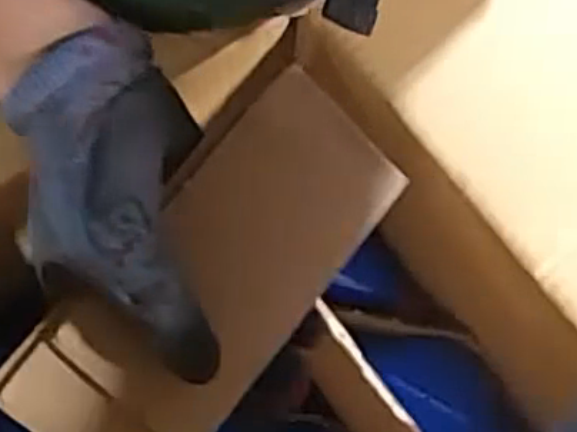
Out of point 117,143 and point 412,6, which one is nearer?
point 117,143

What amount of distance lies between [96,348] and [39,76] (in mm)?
101

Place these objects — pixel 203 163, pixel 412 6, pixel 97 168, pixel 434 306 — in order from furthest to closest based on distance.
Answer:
pixel 434 306
pixel 412 6
pixel 203 163
pixel 97 168

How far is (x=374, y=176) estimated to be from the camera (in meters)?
0.37

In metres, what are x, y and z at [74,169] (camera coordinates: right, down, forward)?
(-0.075, -0.016, 0.307)

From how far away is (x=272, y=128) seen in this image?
0.36 metres

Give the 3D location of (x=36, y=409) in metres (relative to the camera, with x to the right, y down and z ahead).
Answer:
(-0.093, 0.071, 0.318)

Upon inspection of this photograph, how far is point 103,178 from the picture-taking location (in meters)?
0.30

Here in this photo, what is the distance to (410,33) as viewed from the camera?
1.453 ft

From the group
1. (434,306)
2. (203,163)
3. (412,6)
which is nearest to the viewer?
(203,163)

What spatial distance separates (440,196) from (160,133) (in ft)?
0.54

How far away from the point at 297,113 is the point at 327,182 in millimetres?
31

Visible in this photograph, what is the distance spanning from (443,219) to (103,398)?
208mm

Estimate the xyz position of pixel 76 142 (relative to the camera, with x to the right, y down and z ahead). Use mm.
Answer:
(-75, -26, 309)

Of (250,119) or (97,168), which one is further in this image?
(250,119)

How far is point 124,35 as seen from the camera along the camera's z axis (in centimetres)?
33.6

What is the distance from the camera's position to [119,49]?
12.95 inches

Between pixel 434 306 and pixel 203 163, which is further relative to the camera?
pixel 434 306

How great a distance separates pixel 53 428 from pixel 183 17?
6.49 inches

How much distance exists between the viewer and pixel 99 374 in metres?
0.32

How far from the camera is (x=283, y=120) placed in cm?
35.9

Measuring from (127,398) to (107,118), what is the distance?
0.342ft

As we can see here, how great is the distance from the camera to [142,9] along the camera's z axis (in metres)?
0.34
